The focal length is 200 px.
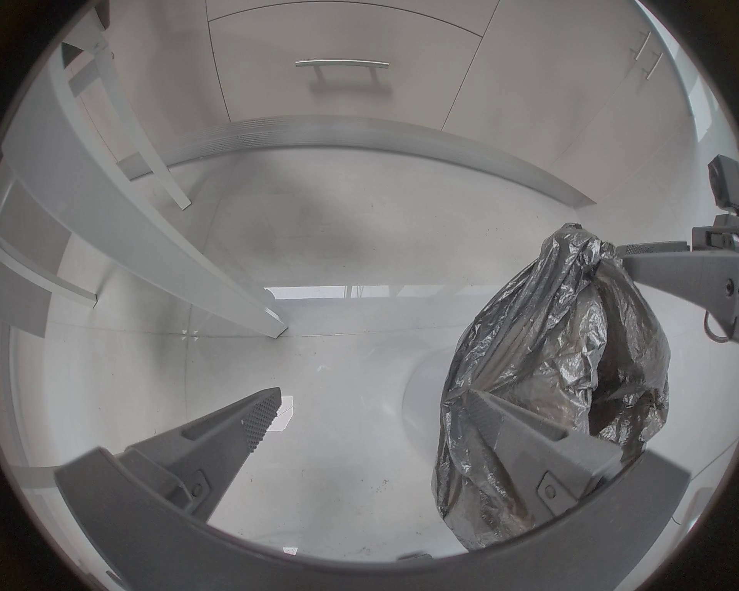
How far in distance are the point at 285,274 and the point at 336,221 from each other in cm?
13.9

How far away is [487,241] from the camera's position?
413mm

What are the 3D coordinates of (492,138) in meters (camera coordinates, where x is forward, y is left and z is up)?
(0.372, -0.311, 0.402)

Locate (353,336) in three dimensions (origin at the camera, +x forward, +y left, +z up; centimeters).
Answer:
(29.5, 2.5, -6.0)

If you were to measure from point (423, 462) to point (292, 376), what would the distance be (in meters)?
0.239

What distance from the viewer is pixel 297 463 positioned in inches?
8.62

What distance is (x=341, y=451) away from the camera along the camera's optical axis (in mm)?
235

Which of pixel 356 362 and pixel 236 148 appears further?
pixel 236 148

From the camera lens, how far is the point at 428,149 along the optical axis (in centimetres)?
45.3

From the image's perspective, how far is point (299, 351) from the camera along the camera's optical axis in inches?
10.80

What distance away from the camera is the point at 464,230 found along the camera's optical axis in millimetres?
408

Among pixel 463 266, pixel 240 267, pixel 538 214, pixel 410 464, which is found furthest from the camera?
pixel 538 214

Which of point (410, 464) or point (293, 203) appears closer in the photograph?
point (410, 464)

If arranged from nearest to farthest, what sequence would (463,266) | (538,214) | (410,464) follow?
1. (410,464)
2. (463,266)
3. (538,214)

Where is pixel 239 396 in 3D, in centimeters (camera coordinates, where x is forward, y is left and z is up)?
(23.7, 18.9, -14.5)

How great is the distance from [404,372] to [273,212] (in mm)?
369

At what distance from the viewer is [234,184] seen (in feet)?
1.156

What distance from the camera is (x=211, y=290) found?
0.122 meters

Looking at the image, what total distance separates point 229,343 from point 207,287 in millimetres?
188

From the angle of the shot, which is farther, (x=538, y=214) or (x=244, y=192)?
(x=538, y=214)

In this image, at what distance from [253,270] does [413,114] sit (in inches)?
17.93

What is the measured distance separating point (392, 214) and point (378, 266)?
127mm

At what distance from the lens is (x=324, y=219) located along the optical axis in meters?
0.355
